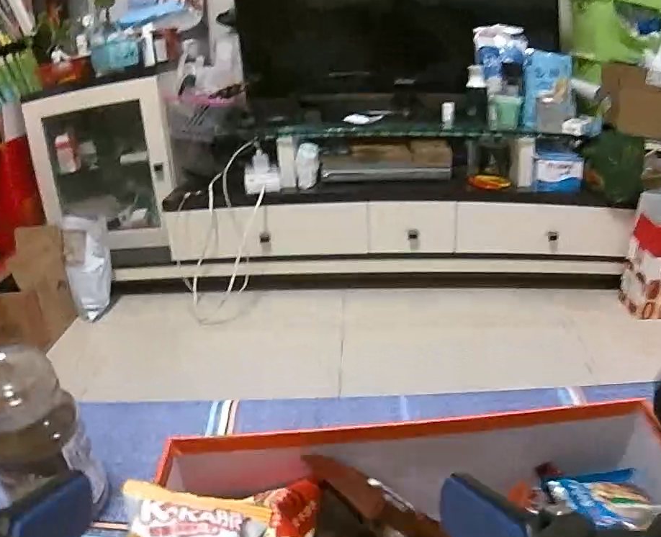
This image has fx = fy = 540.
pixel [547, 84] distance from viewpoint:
139.0 cm
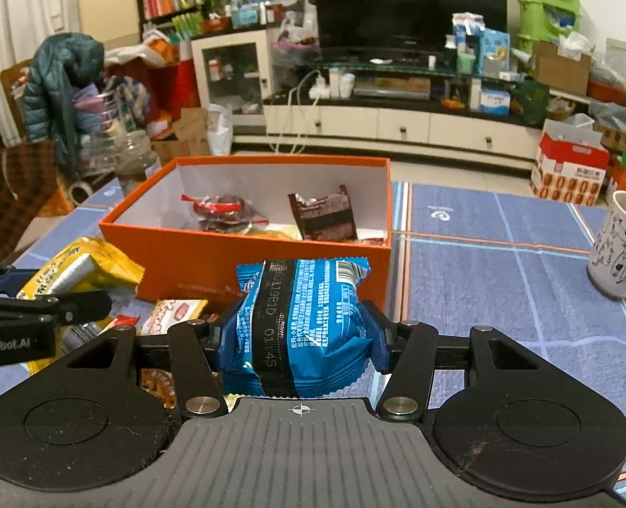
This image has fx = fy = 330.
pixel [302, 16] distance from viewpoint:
161.3 cm
